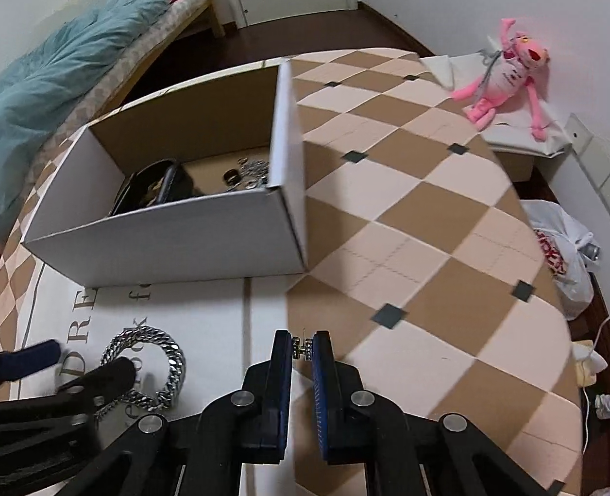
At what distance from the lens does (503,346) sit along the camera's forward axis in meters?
0.13

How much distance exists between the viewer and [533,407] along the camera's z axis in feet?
0.34

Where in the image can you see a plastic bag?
(561, 254)

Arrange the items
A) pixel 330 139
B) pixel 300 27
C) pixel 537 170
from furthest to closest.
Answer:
pixel 300 27, pixel 537 170, pixel 330 139

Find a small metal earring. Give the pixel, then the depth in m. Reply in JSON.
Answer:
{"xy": [302, 349], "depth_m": 0.141}

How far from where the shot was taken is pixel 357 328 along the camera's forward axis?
0.15 metres

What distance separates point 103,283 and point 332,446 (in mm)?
193

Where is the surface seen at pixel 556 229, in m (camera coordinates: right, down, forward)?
(0.517, -0.047, 0.453)

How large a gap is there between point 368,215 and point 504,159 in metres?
0.61

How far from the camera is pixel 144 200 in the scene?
0.667 ft

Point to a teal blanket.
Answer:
(51,89)

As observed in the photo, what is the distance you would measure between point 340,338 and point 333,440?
0.08m

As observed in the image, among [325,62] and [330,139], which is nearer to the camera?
[330,139]

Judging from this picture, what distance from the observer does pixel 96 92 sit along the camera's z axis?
1.678 feet

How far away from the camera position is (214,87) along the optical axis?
182mm

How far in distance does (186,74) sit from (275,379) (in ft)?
6.10

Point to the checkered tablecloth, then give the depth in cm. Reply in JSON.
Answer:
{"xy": [425, 249], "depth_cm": 16.3}

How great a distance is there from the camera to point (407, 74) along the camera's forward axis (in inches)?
10.71

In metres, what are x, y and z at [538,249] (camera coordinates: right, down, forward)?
(0.149, -0.001, 0.149)

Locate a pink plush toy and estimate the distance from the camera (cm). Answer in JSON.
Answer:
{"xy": [508, 74], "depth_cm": 51.2}

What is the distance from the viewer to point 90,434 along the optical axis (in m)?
0.07

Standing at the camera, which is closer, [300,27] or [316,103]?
[316,103]
